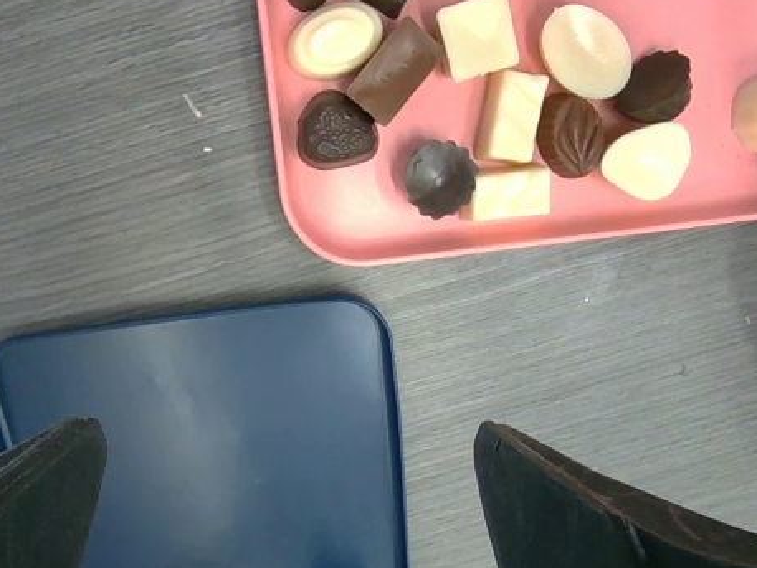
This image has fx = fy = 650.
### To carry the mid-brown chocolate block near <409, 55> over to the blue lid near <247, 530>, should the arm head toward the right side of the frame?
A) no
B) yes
A) no

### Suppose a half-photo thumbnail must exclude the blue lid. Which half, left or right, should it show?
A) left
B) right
B) right

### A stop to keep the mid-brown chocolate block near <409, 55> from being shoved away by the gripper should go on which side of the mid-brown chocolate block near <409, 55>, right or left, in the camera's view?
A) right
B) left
A) right

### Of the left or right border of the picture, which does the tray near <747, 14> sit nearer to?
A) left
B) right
B) right

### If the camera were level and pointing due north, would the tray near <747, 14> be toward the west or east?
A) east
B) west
A) east

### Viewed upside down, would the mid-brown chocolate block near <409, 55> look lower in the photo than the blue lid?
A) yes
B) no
A) yes

